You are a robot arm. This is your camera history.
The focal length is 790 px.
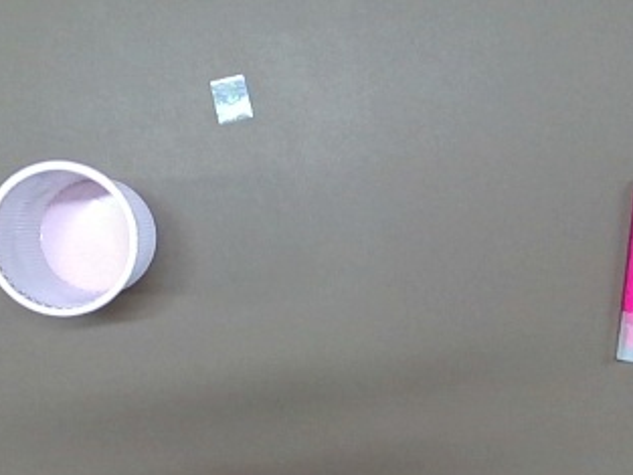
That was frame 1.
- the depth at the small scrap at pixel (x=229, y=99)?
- Around 0.547 m
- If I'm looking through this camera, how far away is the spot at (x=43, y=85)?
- Around 0.538 m
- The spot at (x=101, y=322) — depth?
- Around 0.545 m
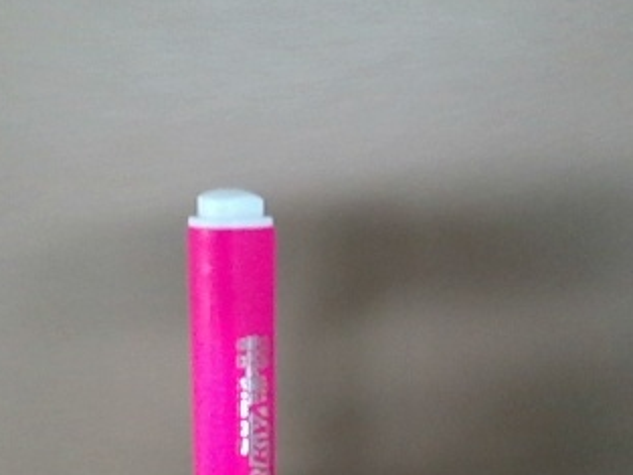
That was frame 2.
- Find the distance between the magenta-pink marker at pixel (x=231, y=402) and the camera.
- Around 0.131 m
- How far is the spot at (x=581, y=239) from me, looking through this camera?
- Around 0.196 m
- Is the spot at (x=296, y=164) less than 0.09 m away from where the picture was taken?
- No
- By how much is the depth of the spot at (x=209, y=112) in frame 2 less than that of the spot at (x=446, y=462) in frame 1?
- 0.366 m
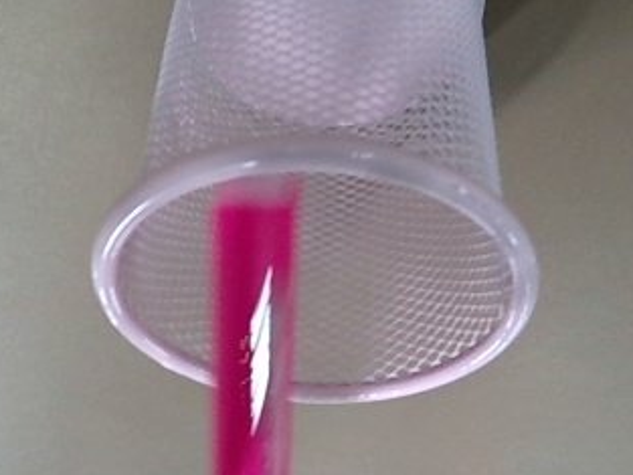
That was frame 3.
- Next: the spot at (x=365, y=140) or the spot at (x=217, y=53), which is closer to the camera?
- The spot at (x=365, y=140)
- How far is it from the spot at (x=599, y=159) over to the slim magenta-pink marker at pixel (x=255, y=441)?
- Around 0.172 m
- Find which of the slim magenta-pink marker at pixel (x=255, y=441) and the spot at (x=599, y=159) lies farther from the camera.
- The spot at (x=599, y=159)
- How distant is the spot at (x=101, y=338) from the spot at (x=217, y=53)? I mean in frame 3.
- Around 0.240 m
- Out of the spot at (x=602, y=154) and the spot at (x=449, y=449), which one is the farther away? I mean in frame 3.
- The spot at (x=449, y=449)
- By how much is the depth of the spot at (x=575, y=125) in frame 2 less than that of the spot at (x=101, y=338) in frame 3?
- 0.162 m
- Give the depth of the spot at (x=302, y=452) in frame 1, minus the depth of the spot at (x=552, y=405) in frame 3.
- 0.163 m
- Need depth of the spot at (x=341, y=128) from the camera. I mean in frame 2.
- Around 0.196 m
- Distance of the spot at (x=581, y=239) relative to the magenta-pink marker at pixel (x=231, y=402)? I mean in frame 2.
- Around 0.106 m
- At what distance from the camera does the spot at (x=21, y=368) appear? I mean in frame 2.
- Around 0.211 m
